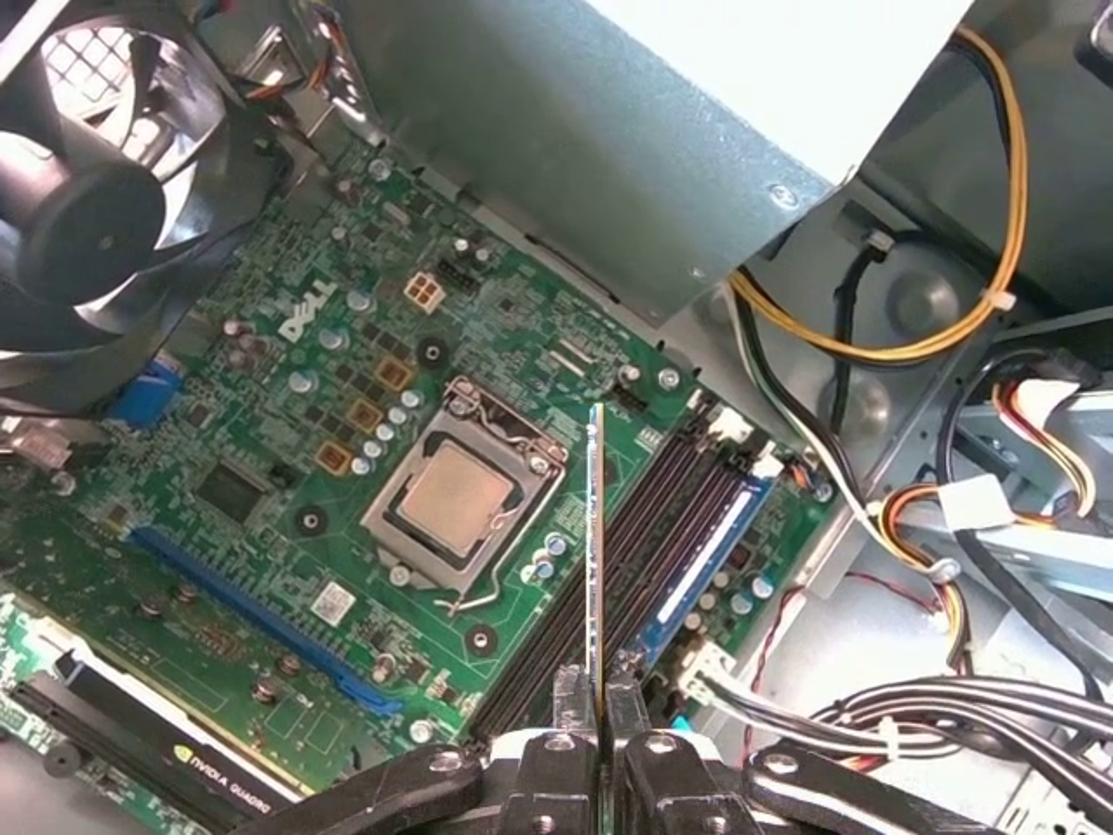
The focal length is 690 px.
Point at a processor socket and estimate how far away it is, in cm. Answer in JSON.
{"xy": [480, 470], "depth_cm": 24.7}
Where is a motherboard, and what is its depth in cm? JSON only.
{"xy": [331, 555], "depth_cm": 24.9}
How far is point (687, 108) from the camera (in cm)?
12.6
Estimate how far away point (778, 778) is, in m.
0.09
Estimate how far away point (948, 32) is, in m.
0.12
